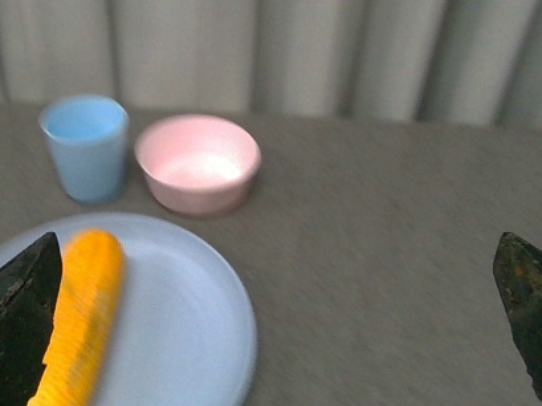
Is the cup found to the left or right of the bowl at 199,159 in this wrist-cam image?

left

In the photo, is the cup right or left of the plate at 178,372?

left

Imagine the robot picked up the plate at 178,372 and placed it at the cup. Would it have moved the object closer to the camera or farther from the camera?

farther

Relative to where the plate at 178,372 is in the frame, is the bowl at 199,159 up or down?

up

In the picture, does the path from the plate at 178,372 to the cup go down or up?

up

The plate at 178,372 is fixed. To meet it, should the bowl at 199,159 go farther from the camera or closer to the camera? Reply with one of those two words.

closer

Is the cup too wide to fit between gripper fingers that open to 90 millimeters? Return a boolean.

false

